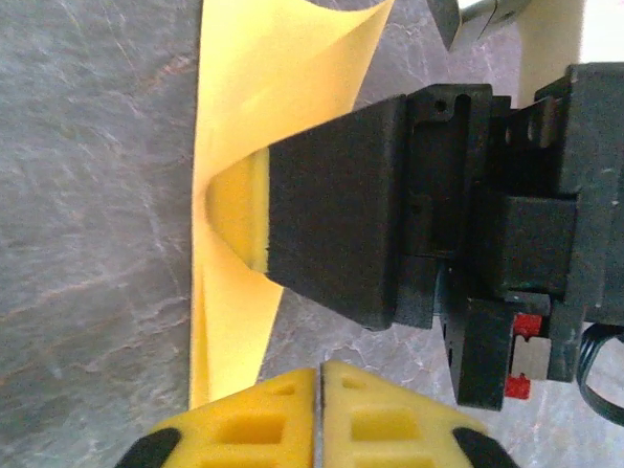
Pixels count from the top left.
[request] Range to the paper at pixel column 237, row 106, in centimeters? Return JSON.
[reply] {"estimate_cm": 14.9}
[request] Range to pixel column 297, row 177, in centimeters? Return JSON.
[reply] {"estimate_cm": 10.6}
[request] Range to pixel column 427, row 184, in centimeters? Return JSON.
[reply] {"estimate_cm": 10.6}
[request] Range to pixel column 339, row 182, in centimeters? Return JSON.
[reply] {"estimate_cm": 10.2}
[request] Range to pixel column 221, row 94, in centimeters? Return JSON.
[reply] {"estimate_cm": 14.5}
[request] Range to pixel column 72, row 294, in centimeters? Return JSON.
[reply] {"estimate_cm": 11.2}
